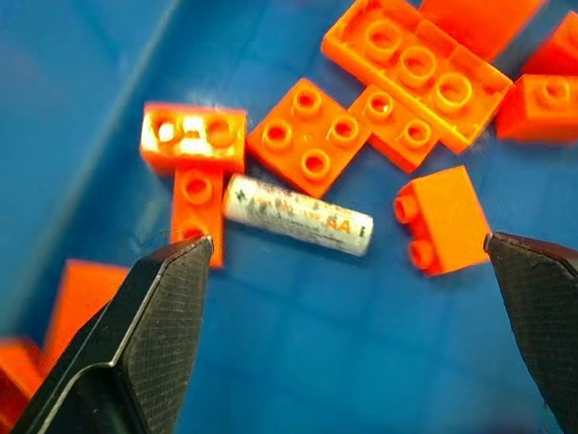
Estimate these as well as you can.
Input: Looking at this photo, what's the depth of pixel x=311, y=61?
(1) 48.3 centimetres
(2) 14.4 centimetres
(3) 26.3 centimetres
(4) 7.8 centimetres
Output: 2
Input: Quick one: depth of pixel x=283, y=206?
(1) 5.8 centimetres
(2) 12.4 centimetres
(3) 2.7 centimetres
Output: 2
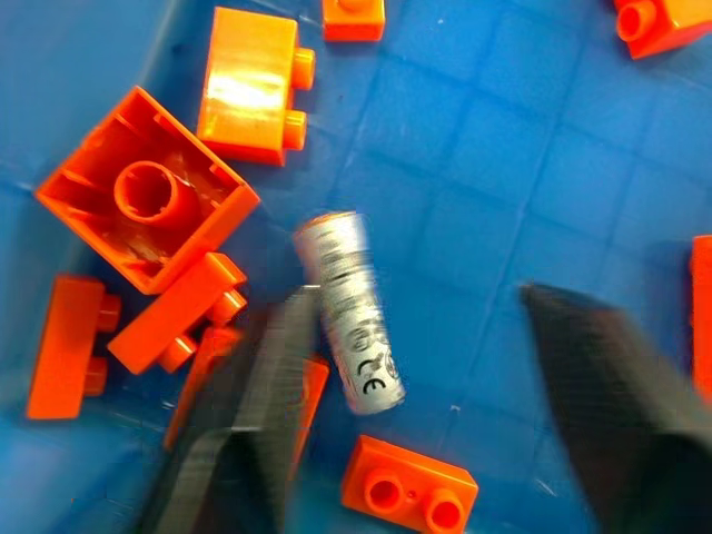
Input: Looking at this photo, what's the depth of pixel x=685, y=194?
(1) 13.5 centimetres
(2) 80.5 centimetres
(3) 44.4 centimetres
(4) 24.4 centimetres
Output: 1
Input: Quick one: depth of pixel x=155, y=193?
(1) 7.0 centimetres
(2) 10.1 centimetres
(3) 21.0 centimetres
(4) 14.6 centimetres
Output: 2
